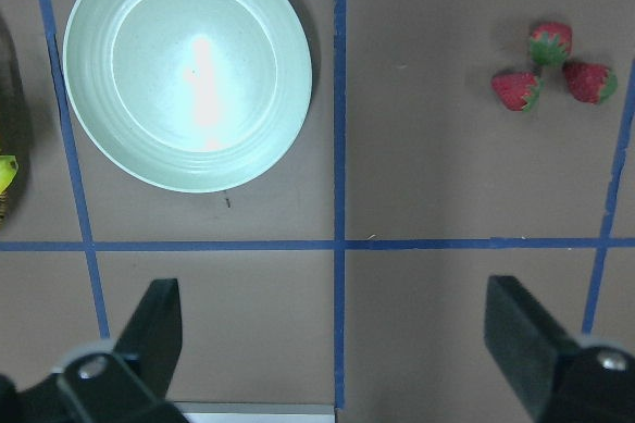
> How far must the end effector move forward until its tips are level with the plate at (186, 61)?
1. 27.2 centimetres
2. 18.3 centimetres
1.
> Determine the lateral and vertical displacement of the end effector required to align it with the plate at (186, 61) in the tool frame.
1. right by 10.7 centimetres, up by 6.6 centimetres
2. right by 10.7 centimetres, down by 6.6 centimetres
3. left by 10.7 centimetres, up by 6.6 centimetres
4. left by 10.7 centimetres, down by 6.6 centimetres
3.
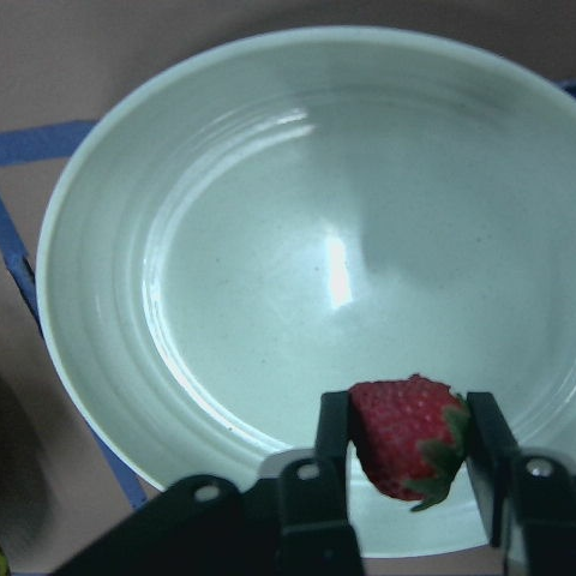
> How far must the end effector move forward until its tips are level with the plate at (316, 210)?
1. 2.1 centimetres
2. 1.0 centimetres
1.
> Determine the lateral and vertical displacement of the end effector required to align it with the plate at (316, 210) in the tool frame.
1. left by 2.8 centimetres, up by 5.8 centimetres
2. right by 2.8 centimetres, down by 5.8 centimetres
3. right by 2.8 centimetres, up by 5.8 centimetres
4. left by 2.8 centimetres, down by 5.8 centimetres
1.
